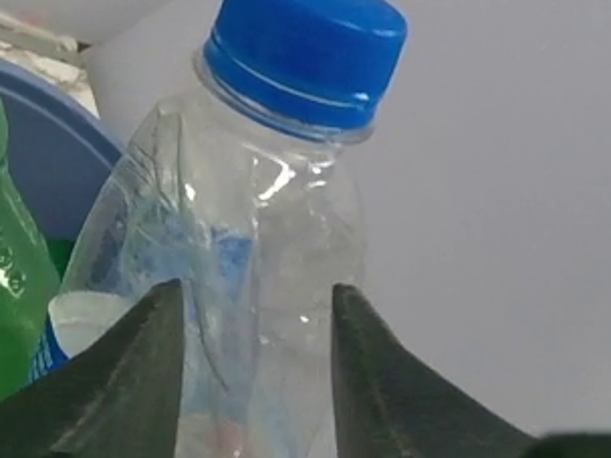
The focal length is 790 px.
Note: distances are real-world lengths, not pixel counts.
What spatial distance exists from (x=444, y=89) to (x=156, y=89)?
13.07 inches

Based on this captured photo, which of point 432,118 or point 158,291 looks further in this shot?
point 432,118

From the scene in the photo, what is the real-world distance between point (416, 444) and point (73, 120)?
279 mm

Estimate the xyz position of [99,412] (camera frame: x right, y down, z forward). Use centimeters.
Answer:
(-2.3, 2.1, 9.0)

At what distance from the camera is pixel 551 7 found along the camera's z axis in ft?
2.376

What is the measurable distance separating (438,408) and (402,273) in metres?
0.692

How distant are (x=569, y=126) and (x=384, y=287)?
231 mm

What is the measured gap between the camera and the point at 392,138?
78.5 cm

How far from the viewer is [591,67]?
0.709 m

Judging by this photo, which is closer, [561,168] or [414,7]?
[561,168]

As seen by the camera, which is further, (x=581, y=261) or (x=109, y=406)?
(x=581, y=261)

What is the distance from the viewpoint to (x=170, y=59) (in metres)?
0.889

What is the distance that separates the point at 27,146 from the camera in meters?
0.321

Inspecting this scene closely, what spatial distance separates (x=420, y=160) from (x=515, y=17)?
0.161 m

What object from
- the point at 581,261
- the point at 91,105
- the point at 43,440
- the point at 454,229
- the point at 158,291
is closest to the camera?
the point at 43,440

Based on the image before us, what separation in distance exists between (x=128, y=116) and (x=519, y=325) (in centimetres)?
48.5

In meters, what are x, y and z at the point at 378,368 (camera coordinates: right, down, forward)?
(0.009, 0.018, 0.101)

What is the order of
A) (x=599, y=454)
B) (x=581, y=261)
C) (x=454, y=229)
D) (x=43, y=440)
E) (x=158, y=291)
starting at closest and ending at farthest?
(x=599, y=454) → (x=43, y=440) → (x=158, y=291) → (x=581, y=261) → (x=454, y=229)

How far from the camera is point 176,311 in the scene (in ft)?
0.463

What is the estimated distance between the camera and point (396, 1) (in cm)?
78.6

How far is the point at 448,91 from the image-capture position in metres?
0.762

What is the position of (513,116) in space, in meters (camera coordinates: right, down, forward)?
(0.193, -0.106, 0.737)

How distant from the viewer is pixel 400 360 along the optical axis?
4.10 inches
